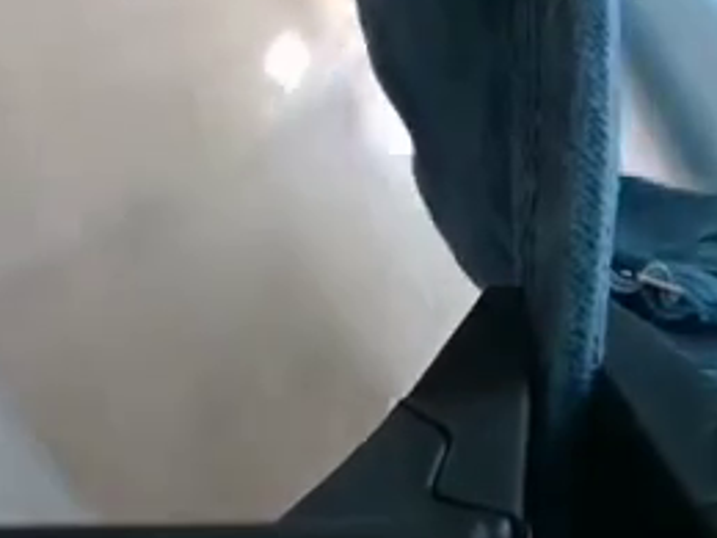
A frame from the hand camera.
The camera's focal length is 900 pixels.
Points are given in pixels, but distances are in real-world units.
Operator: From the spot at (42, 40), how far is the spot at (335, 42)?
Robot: 11.7 centimetres
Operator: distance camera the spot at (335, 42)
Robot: 37.7 centimetres
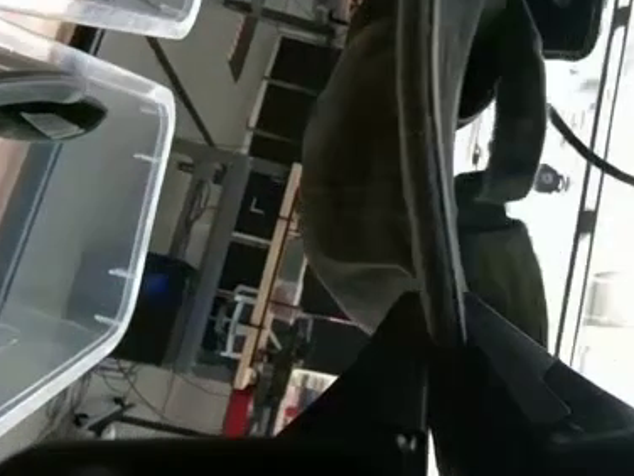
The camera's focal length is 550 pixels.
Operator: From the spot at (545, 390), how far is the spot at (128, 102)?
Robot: 35.9 centimetres
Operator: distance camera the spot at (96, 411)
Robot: 320.0 centimetres
